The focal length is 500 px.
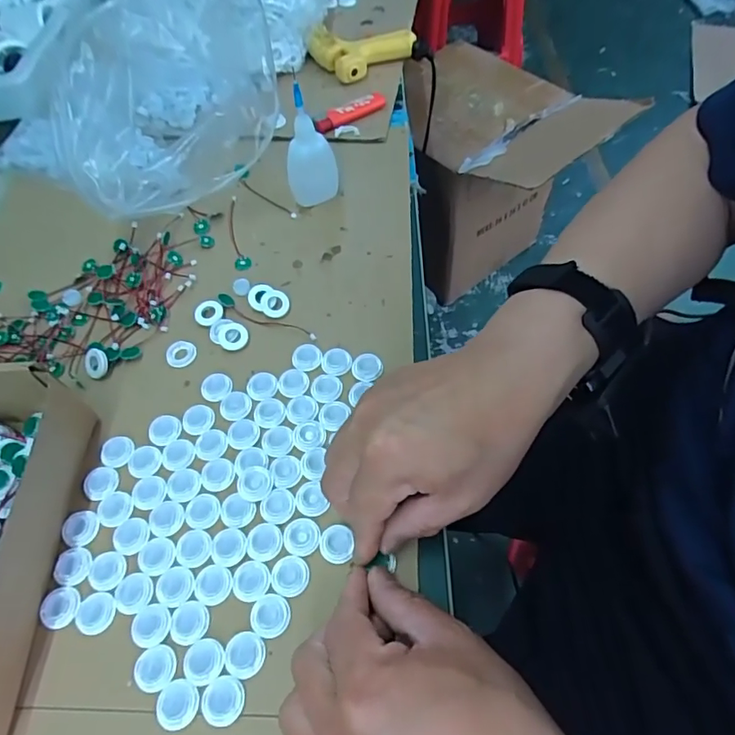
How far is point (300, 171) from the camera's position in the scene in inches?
17.42

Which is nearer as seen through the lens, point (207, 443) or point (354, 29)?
point (207, 443)

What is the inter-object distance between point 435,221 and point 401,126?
54.9cm

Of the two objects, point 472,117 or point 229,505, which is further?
point 472,117

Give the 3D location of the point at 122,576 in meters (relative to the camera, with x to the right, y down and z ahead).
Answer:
(-0.151, 0.128, 0.311)

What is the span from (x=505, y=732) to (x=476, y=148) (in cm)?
105.0

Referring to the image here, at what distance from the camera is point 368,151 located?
0.51 metres

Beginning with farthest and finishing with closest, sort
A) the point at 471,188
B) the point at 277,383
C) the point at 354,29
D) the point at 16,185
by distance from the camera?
the point at 471,188, the point at 354,29, the point at 16,185, the point at 277,383

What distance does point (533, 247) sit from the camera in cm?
139.1

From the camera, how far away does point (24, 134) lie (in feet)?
1.74

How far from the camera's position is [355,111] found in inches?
20.64

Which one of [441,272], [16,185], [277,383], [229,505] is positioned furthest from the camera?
[441,272]

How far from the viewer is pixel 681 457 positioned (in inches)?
13.48

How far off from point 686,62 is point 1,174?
2215 millimetres

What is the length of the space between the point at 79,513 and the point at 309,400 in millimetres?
167

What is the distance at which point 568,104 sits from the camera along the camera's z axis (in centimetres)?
102.6

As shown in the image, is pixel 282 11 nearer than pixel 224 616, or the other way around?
pixel 224 616

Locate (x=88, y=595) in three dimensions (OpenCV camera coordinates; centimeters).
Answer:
(-16.9, 13.8, 30.5)

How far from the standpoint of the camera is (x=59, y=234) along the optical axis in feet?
1.55

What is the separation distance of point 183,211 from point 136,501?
273mm

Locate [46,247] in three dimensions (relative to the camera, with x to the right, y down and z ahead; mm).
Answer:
(-296, -111, 467)

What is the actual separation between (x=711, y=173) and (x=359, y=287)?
25.2 cm

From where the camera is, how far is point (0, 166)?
533mm
